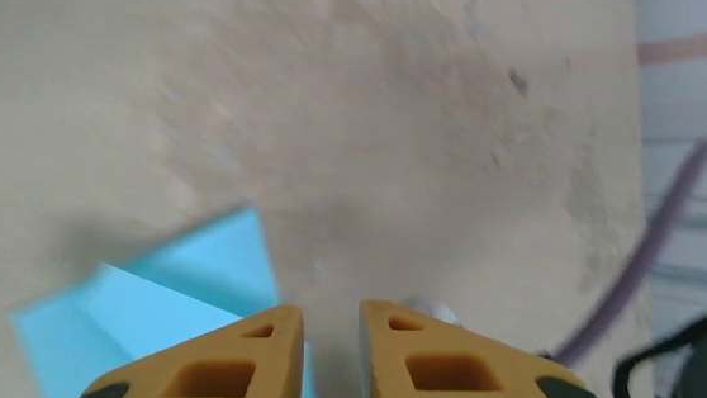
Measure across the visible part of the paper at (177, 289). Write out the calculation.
True span: about 9.7 cm
Edges: (31, 366), (264, 245)
Span in pixels = sqrt((264 - 31)^2 + (366 - 245)^2) = 263 px
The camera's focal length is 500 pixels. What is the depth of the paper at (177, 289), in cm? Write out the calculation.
Distance = focal length * true span / span in pixels = 500 * 9.7 / 263 = 18.4 cm
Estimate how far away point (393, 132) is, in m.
0.288
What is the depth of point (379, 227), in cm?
27.8
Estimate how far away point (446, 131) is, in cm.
32.5
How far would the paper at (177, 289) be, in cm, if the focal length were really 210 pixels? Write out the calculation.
Distance = focal length * true span / span in pixels = 210 * 9.7 / 263 = 7.7 cm
